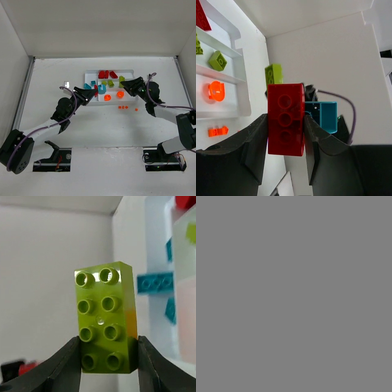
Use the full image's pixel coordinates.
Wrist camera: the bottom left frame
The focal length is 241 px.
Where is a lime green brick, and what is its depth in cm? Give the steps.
Position in the image: (105, 318)
Opposite edges: (102, 264), (111, 373)
Span in pixels = sqrt((111 - 102)^2 + (373 - 264)^2) = 109 px
Real span: about 6.1 cm
Depth = focal length * real span / span in pixels = 241 * 6.1 / 109 = 13.5 cm
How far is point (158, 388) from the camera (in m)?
0.073
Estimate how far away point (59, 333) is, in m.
0.815
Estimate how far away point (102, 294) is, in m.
0.136
